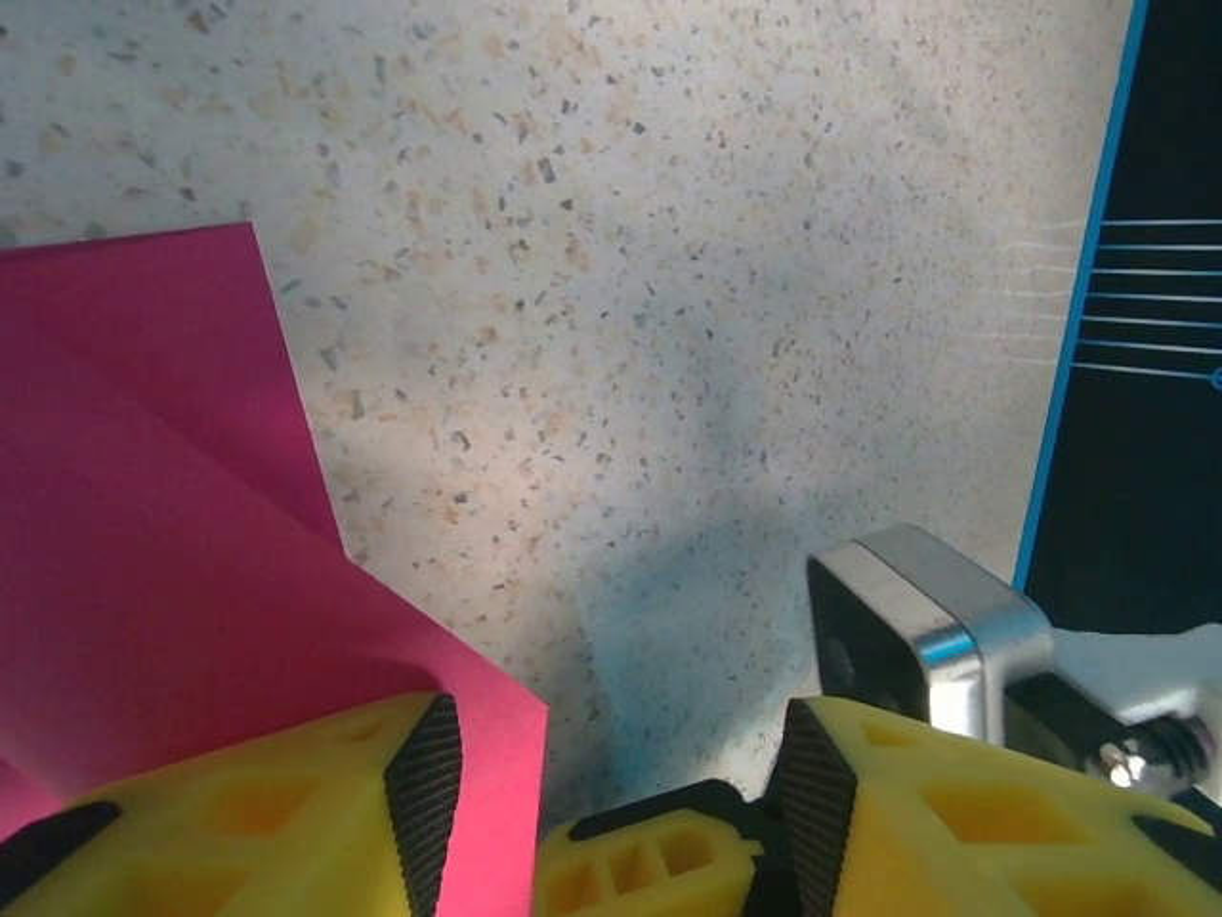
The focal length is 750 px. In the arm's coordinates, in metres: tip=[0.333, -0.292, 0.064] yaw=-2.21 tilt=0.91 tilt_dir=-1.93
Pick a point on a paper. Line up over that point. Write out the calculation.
Paper: pixel (180, 621)
Spot straight below the gripper: (520, 680)
Offset right in the picture ~ -0.039 m
Offset up in the picture ~ 0.021 m
Picture right, in the arm's axes = (cos(yaw), sin(yaw)) = (cos(-2.21), sin(-2.21)) = (-0.597, -0.803)
Picture up, in the arm's axes = (-sin(yaw), cos(yaw)) = (0.803, -0.597)
Move = offset right * picture right + offset up * picture up = -0.039 * (-0.597, -0.803) + 0.021 * (0.803, -0.597) = (0.040, 0.019) m
Target = tip + move = (0.333, -0.292) + (0.040, 0.019) = (0.373, -0.273) m
Length of the move = sqrt(0.040**2 + 0.019**2) = 0.044 m
Already lined up (within 0.02 m)? 0.044 >= 0.02, so no
